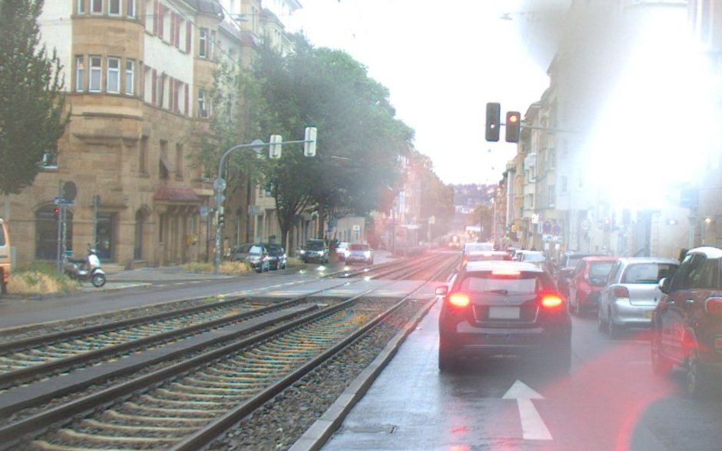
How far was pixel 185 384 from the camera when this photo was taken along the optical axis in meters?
14.9

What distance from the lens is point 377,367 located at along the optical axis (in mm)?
15899

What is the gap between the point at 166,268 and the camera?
64259mm

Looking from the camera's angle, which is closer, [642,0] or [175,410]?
[175,410]

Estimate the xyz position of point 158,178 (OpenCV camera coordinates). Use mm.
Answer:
(-9959, -2172, 62963)

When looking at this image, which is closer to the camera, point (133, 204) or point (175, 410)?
point (175, 410)

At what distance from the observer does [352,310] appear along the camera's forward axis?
3348 centimetres

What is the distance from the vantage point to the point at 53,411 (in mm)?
12171

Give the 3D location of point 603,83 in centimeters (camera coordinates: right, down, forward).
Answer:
(1372, -771, 6908)

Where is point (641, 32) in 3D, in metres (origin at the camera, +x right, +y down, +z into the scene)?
(12.62, -8.32, 54.77)

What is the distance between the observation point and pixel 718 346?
1310 cm

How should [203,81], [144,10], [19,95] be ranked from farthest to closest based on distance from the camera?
[203,81], [144,10], [19,95]

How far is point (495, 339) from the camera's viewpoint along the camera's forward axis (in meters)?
15.5

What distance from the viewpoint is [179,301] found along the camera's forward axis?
103 ft

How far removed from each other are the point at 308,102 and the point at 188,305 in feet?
160

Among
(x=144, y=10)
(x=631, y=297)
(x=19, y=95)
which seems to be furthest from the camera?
(x=144, y=10)

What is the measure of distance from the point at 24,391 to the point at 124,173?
144ft

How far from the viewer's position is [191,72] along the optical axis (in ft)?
228

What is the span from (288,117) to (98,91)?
2223cm

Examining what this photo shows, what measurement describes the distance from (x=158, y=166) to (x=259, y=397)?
4998 cm

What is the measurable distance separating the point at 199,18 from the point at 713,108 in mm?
39490

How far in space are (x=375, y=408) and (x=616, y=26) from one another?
5576 centimetres
